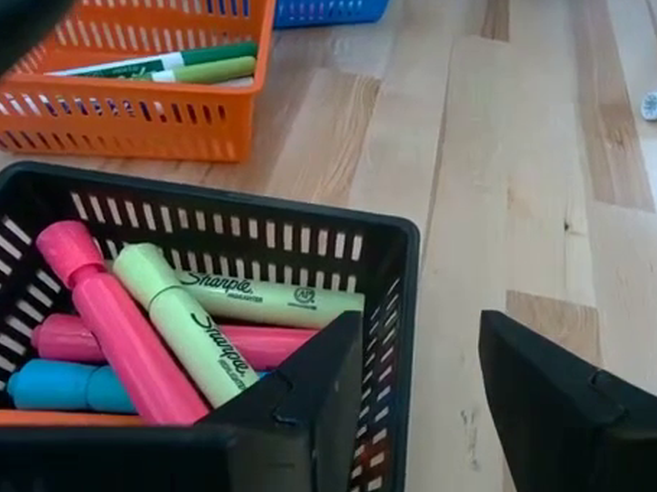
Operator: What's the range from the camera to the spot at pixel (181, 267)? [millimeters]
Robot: 206
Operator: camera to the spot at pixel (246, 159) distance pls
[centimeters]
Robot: 26.3
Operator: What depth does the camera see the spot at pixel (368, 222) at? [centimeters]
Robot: 17.6
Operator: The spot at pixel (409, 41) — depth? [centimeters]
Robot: 34.1
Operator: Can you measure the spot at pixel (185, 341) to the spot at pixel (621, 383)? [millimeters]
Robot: 136
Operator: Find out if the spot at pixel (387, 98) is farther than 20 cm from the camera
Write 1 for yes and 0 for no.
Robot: 1
